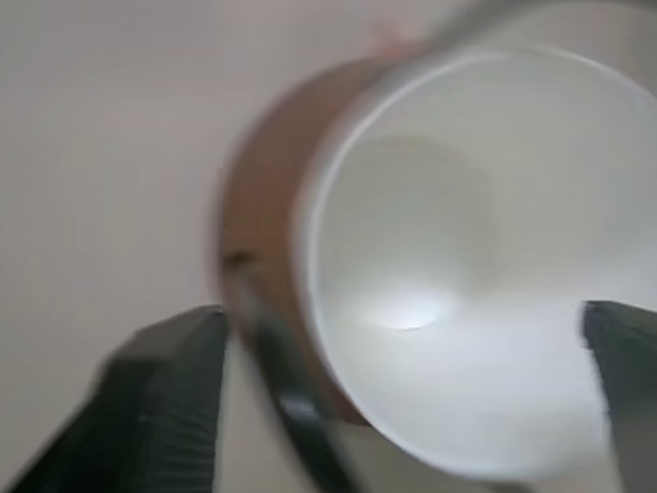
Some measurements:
Question: Checking: how far is pixel (x=616, y=307) from my camera right now, in centimeters? Round it. Don't use digits.
Answer: ten centimetres

Question: how far away is pixel (x=120, y=421) from the camera in this shot
[centimeters] Round it. Don't use digits.
Answer: seven centimetres

Question: How much farther from the camera is pixel (x=244, y=75) than pixel (x=168, y=452), in centimeters? Round it. Don't use digits.
Answer: fourteen centimetres

Question: Estimate depth: pixel (x=269, y=21). [centimeters] Round it. Don't use digits.
Answer: twenty-one centimetres

Question: How far is pixel (x=179, y=267) from where the picture was taken, in centimeters? Round it. Don't use digits.
Answer: twenty-one centimetres

